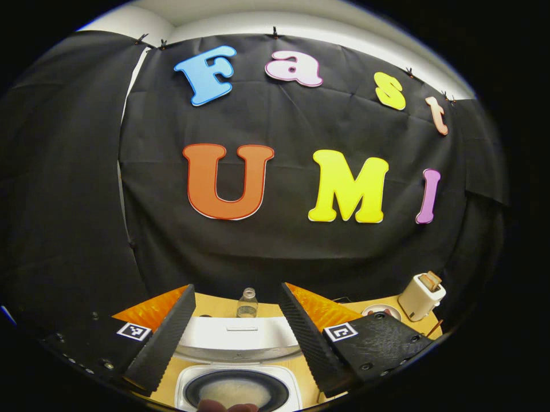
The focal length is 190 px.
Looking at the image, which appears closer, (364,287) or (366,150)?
(366,150)

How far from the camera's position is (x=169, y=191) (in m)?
0.560

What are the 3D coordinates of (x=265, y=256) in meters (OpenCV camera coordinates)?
(-0.030, 0.209, 0.641)

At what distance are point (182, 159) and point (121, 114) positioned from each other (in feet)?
1.148

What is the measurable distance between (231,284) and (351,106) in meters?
0.919

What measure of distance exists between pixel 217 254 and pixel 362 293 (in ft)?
2.387

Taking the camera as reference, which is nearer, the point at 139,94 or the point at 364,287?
the point at 139,94

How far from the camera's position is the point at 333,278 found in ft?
2.308

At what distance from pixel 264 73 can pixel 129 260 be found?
986 mm

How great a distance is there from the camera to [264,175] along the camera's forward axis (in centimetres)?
60.3

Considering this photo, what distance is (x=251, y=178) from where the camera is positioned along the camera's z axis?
0.598 metres

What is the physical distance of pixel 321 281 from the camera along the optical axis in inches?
27.46

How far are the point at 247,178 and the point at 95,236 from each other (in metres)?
0.588

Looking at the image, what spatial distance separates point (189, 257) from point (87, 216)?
1.373ft

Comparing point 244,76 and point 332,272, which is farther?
point 332,272

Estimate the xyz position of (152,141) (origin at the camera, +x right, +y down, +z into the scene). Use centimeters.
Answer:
(-42.7, -27.2, 50.9)

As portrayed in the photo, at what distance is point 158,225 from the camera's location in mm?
567

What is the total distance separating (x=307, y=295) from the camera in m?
0.123

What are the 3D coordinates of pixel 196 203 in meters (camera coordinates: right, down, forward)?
(-0.269, -0.008, 0.586)

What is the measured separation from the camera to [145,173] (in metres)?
0.524

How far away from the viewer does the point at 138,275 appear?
21.93 inches
